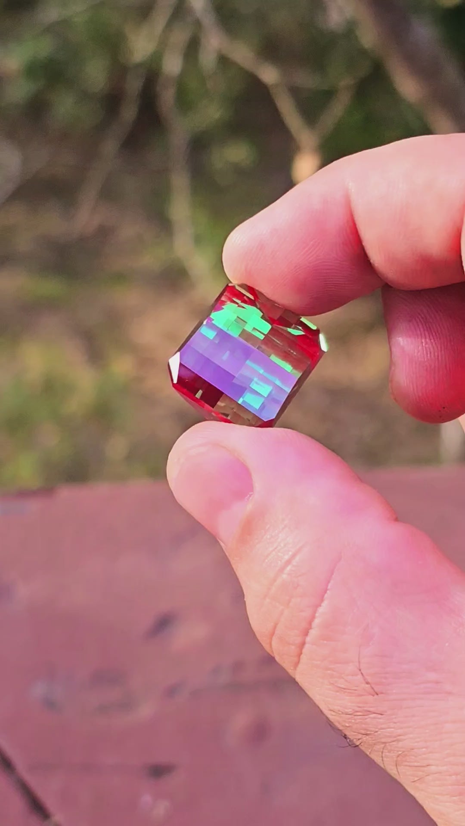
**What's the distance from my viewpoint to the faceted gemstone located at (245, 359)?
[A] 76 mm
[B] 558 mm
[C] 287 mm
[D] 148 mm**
[D]

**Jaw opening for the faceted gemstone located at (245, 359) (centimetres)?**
1.8 cm.

